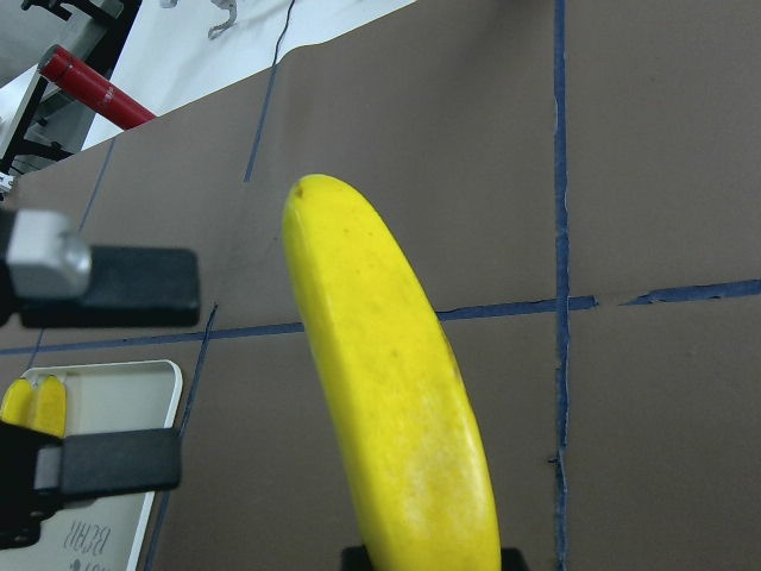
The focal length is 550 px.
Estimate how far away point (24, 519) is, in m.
0.217
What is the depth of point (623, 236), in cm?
40.4
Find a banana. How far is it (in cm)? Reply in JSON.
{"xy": [410, 446], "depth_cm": 12.8}
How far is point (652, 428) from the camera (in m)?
0.346
